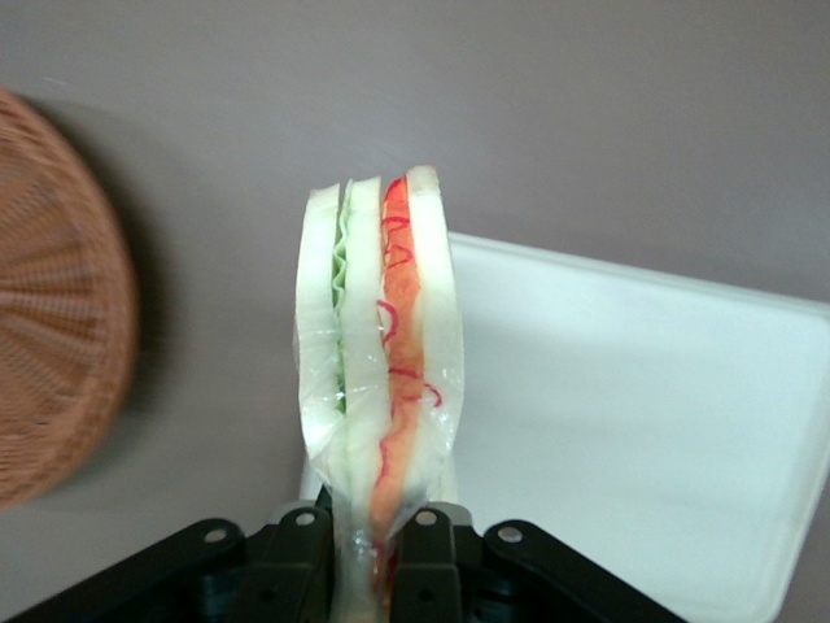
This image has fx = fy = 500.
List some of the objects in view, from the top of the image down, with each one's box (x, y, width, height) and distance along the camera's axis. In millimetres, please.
1. brown wicker basket: [0, 88, 137, 421], 339 mm
2. white plastic tray: [453, 235, 377, 388], 372 mm

